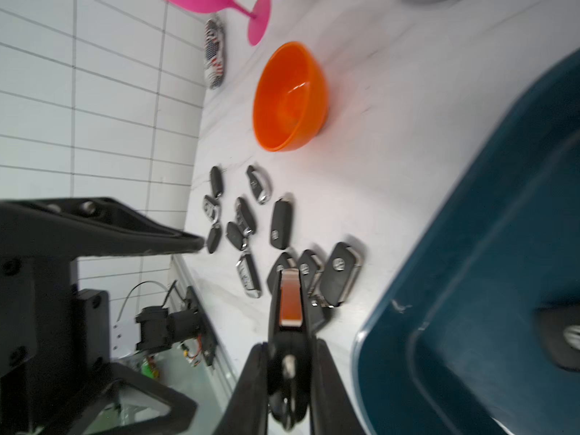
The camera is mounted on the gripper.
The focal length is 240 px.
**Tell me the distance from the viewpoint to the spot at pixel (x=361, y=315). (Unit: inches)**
I'd say 10.0 inches.

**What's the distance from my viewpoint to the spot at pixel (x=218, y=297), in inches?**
That's 20.8 inches.

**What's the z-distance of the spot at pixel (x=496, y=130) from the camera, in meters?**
Close to 0.124 meters.

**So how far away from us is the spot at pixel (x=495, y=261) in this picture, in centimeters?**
About 17.1 centimeters from the camera.

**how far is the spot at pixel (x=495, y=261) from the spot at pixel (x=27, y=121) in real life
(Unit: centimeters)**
That's roughly 82.5 centimeters.

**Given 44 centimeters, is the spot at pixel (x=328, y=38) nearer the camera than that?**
Yes.

